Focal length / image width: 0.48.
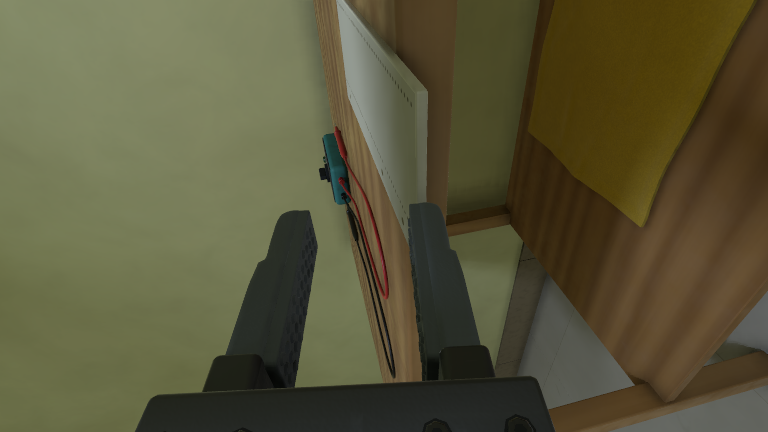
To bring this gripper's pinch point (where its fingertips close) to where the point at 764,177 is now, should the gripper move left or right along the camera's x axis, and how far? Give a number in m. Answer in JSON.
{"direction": "right", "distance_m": 0.397}

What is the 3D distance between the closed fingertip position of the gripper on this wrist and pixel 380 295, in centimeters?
30.1

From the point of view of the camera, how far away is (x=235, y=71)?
68.5cm

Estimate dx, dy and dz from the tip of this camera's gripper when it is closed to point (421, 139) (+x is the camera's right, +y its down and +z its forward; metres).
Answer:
(0.020, -0.029, 0.000)

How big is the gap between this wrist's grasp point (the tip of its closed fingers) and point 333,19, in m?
0.304

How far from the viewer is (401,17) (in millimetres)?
142

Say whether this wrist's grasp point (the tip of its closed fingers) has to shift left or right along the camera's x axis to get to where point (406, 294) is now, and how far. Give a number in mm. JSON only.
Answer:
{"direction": "right", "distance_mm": 22}

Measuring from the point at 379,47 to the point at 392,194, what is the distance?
0.070m

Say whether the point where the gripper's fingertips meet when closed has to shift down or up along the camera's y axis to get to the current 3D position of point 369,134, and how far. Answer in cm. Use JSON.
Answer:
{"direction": "up", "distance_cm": 5.4}

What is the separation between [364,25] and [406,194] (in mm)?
92

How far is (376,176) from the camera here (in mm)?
273

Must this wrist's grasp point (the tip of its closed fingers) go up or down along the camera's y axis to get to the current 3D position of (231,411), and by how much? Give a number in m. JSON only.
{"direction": "down", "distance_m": 0.030}

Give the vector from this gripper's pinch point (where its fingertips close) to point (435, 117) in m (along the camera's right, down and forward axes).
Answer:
(0.031, -0.047, 0.040)

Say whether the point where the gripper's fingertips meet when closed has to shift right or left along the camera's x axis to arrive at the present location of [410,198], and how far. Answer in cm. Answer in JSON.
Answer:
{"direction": "right", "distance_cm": 1.8}

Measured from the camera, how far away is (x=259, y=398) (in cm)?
6.6

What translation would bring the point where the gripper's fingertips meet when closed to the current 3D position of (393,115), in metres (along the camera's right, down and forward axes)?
(0.012, -0.045, 0.028)

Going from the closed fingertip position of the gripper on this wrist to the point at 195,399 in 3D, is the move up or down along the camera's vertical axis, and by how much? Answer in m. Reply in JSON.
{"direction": "down", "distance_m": 0.029}

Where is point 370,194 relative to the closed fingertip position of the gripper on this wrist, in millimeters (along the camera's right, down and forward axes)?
(-4, -22, 202)

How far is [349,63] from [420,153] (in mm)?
167

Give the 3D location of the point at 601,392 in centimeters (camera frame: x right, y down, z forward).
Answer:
(61.8, 50.2, 108.4)
